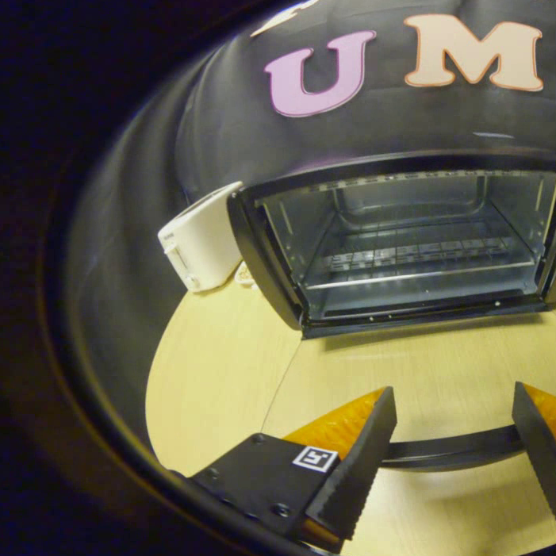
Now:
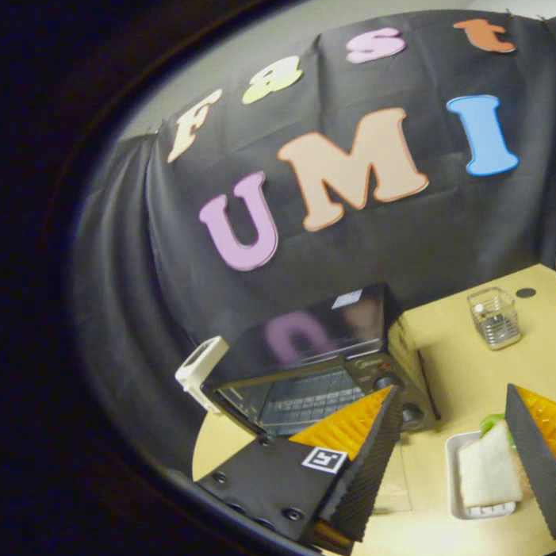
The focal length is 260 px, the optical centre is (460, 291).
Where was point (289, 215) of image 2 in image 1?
[387, 70]
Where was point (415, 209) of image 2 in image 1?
[522, 103]
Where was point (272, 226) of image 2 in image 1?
[360, 76]
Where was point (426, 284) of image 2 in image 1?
hidden
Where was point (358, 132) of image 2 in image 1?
[495, 30]
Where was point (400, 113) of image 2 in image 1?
[537, 33]
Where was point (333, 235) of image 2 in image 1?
[429, 98]
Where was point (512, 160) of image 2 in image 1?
out of view
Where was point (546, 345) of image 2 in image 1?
out of view
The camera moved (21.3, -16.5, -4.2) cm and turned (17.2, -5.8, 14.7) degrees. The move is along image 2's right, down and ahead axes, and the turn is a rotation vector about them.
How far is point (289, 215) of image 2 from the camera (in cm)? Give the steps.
Match in image 1: (387, 70)
Lens distortion: too large to triangulate
Depth ~ 57.3 cm
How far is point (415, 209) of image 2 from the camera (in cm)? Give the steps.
Match in image 1: (522, 103)
Lens distortion: too large to triangulate
Depth ~ 66.2 cm
